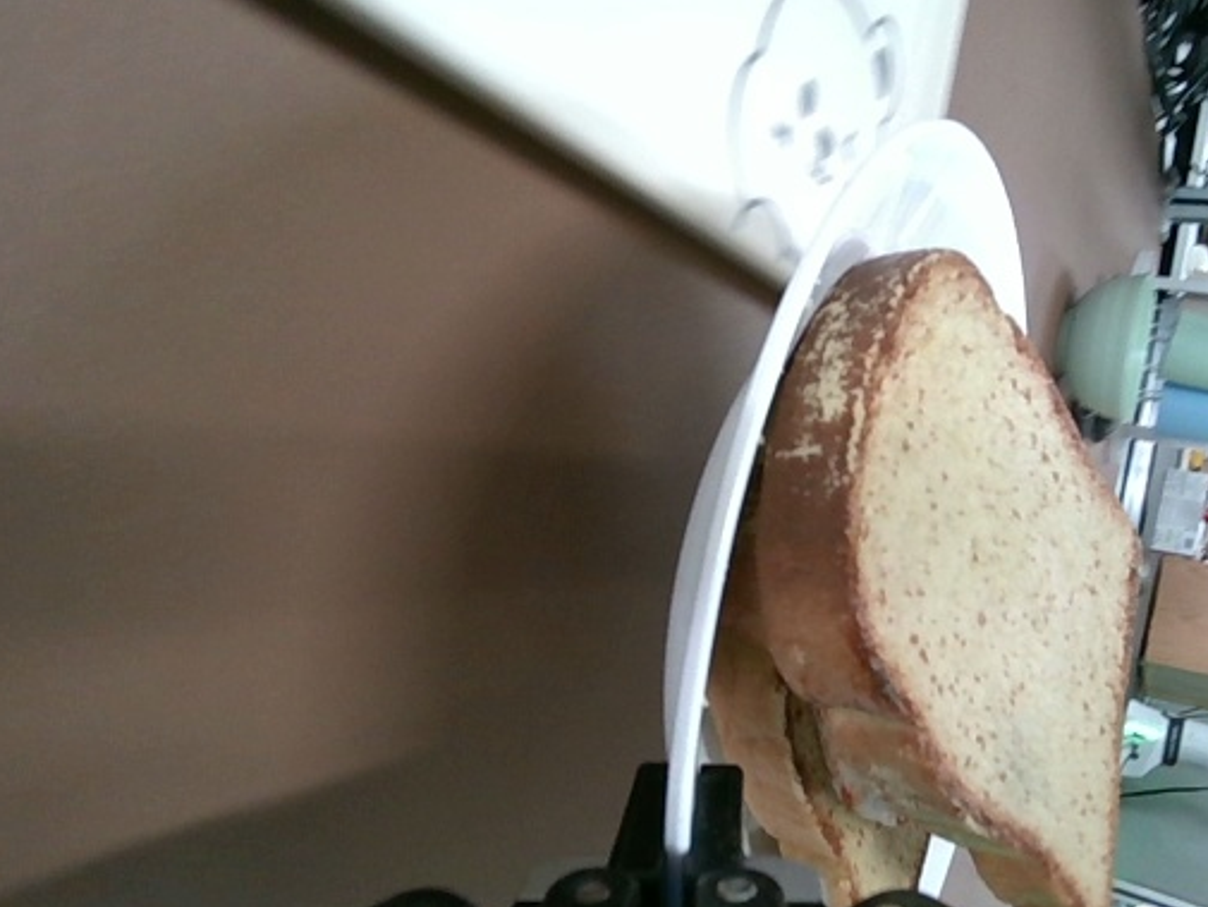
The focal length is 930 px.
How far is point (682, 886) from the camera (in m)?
0.125
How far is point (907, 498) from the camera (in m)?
0.153
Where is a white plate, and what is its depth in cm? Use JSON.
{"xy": [931, 192], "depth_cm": 20.9}
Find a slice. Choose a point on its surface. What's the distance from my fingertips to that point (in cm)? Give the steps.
Where the fingertips would meet: at (686, 818), depth ~ 16.4 cm
Slice: at (953, 558), depth ~ 16.4 cm
Ahead = object depth - fingertip depth = 16.4 - 16.4 = 0.0 cm
Right of the fingertips ~ 4.7 cm
Down from the fingertips ~ -4.6 cm
Distance = sqrt(ahead**2 + right**2 + down**2) = sqrt(0.0**2 + 4.7**2 + (-4.6)**2) = 6.6 cm
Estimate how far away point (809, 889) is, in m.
0.127
